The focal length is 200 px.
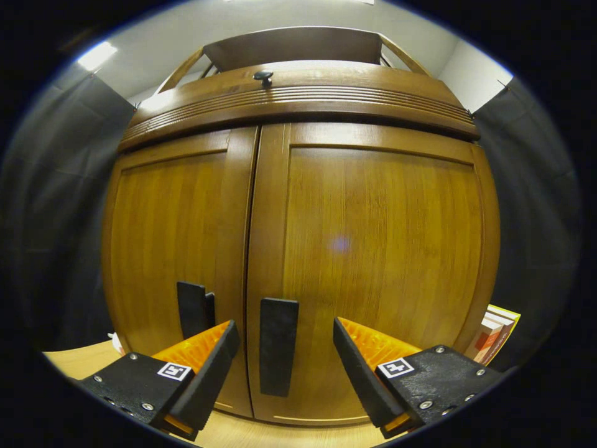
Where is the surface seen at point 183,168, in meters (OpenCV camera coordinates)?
(-0.144, -0.082, 0.214)

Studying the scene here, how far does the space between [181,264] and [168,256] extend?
2.5cm

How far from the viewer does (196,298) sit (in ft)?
0.520

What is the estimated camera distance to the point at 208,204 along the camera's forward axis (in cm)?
20.2

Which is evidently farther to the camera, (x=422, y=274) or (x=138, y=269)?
(x=138, y=269)

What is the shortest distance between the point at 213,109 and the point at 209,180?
5.04 inches

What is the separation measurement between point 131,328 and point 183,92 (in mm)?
495

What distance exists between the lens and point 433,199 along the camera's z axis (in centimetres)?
16.8

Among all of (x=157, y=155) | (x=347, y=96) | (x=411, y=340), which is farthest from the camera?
(x=157, y=155)

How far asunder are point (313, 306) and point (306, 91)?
286 millimetres

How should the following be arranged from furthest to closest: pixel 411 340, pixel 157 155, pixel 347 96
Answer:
pixel 157 155 → pixel 347 96 → pixel 411 340

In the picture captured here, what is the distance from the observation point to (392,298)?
0.164 meters

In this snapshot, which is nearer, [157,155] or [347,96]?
[347,96]

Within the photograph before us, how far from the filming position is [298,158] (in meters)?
0.194

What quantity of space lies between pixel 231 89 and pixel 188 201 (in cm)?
20.7

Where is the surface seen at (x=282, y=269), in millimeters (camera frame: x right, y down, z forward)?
(-15, 49, 183)

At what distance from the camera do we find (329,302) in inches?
6.82

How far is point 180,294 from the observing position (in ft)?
0.527

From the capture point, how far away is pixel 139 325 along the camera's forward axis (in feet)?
0.670

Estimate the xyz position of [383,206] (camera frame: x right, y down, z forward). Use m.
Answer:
(0.081, -0.019, 0.177)

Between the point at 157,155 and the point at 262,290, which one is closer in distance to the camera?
the point at 262,290

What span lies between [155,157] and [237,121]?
0.138 m

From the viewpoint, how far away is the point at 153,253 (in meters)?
0.208
